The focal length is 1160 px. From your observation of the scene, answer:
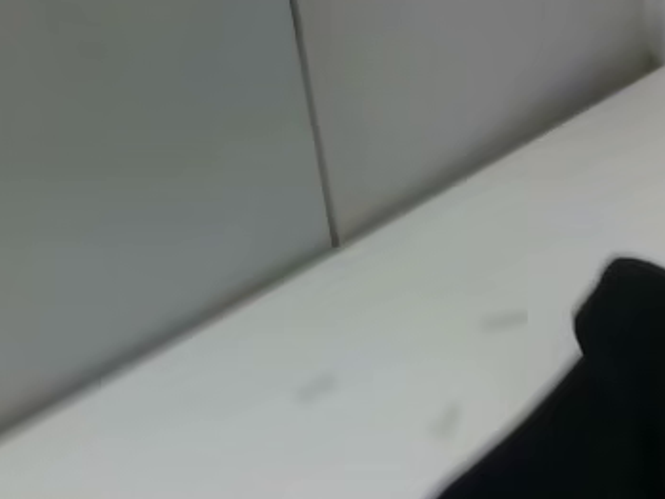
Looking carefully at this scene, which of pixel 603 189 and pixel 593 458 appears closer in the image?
pixel 593 458

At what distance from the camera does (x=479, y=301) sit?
0.701m

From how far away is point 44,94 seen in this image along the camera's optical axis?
24.77 inches

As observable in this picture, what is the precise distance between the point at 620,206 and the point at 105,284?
334 mm

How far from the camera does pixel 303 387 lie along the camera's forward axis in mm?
655

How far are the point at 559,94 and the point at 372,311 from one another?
31.6cm

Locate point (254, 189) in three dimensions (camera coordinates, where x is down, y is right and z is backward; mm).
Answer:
(-39, -51, -760)

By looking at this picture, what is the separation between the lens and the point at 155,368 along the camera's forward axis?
70.8 centimetres

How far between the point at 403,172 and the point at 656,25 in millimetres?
287

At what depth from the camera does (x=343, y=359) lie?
2.213 ft

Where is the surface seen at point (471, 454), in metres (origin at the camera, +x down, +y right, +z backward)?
(0.099, 0.067, -0.576)

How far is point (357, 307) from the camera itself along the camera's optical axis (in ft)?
2.361

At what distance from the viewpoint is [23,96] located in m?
0.621

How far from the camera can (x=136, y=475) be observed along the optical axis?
0.614 metres

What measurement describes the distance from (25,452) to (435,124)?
382 millimetres

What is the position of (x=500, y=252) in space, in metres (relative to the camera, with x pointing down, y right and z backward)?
(0.002, 0.105, -0.749)

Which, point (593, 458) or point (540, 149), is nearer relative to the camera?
point (593, 458)

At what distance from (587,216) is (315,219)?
0.588 ft

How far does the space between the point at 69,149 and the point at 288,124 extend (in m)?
0.163

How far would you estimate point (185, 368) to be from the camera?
0.699 m

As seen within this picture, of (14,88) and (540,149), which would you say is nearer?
(14,88)
